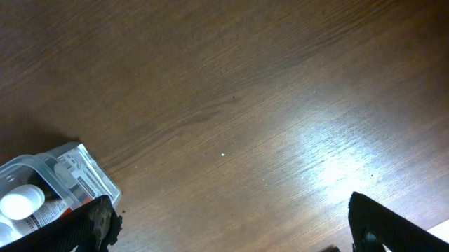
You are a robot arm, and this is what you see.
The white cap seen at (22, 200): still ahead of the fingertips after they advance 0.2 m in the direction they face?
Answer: No
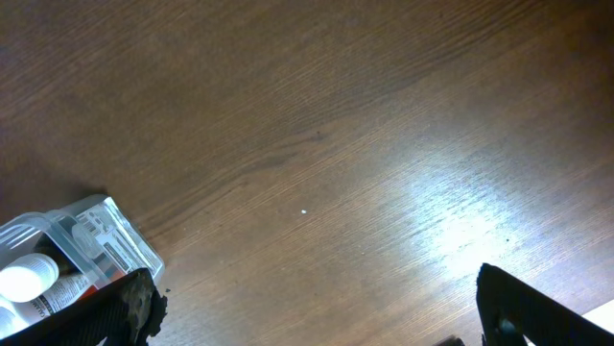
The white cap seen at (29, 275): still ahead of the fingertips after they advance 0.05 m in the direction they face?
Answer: Yes
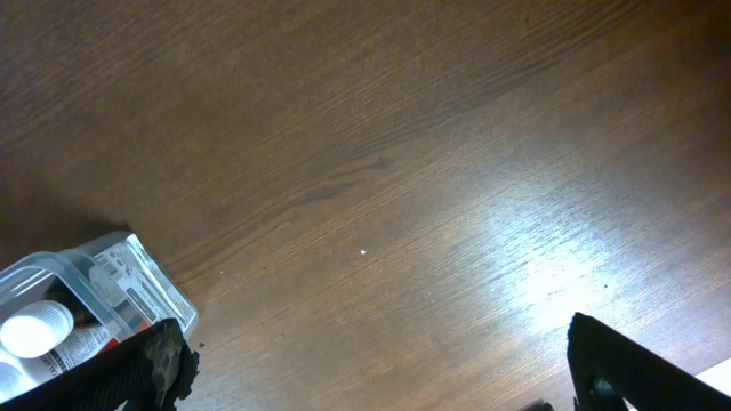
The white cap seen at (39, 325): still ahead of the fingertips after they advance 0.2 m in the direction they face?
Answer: No
